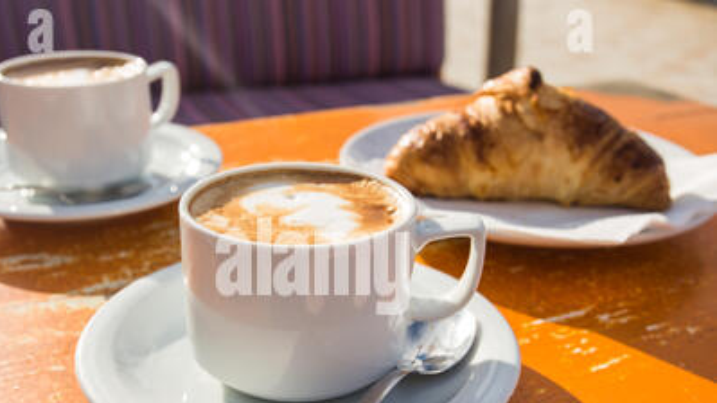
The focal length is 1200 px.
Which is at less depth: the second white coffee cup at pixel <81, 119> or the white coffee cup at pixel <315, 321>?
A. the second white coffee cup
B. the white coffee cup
B
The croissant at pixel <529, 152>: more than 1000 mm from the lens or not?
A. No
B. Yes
A
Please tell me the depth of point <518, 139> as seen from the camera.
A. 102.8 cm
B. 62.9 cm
B
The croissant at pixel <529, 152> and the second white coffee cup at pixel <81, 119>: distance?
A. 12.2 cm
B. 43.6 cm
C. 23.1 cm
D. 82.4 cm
C
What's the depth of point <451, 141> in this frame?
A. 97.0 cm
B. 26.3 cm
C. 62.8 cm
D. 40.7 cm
C
